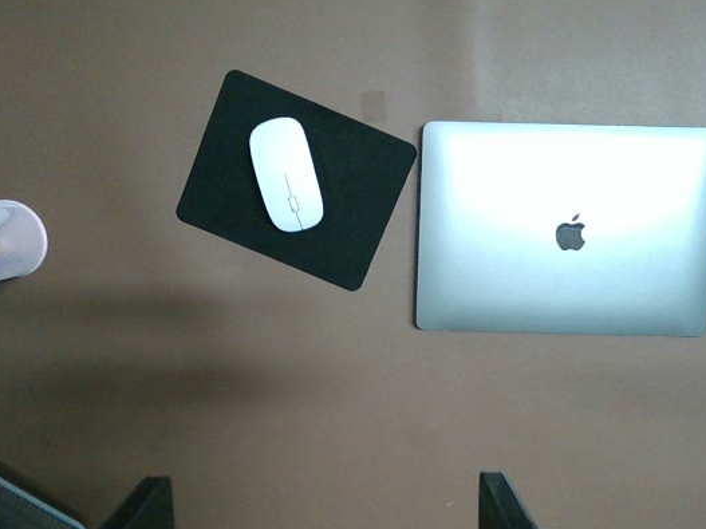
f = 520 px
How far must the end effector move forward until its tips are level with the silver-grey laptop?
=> 36.7 cm
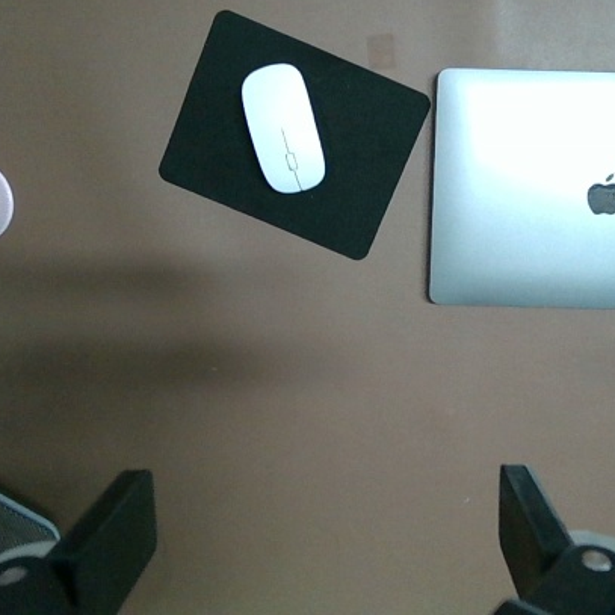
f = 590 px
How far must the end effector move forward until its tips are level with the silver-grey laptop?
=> 36.7 cm
